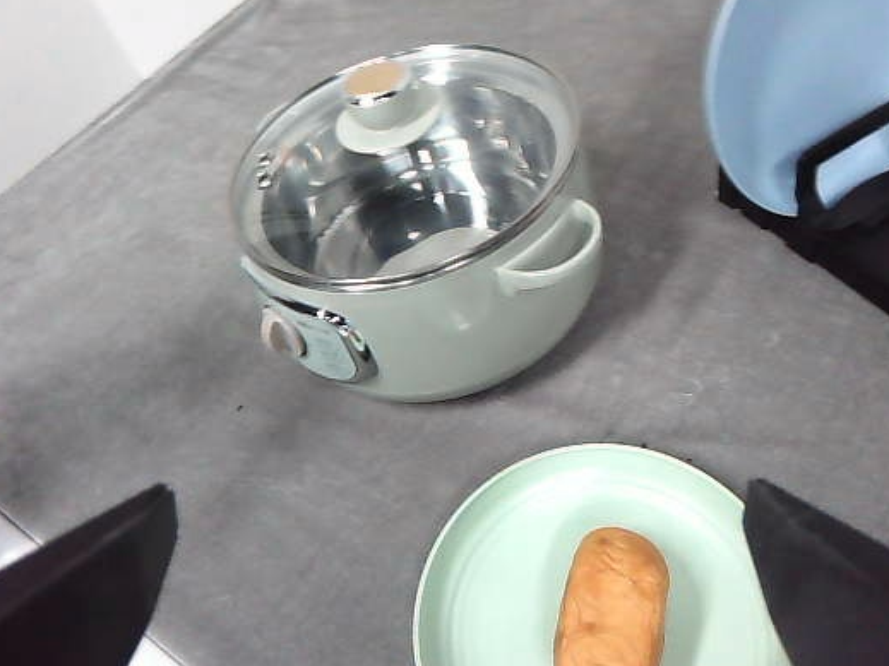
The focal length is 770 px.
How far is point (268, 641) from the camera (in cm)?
46.7
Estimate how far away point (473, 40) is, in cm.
85.2
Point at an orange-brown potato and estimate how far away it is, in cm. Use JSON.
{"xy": [612, 618], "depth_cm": 37.7}
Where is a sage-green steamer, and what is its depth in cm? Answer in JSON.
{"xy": [413, 221], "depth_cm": 61.1}
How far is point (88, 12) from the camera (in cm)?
151.1
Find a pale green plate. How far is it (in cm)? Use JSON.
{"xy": [489, 600], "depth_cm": 44.3}
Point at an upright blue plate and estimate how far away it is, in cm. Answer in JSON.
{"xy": [823, 52], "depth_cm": 53.8}
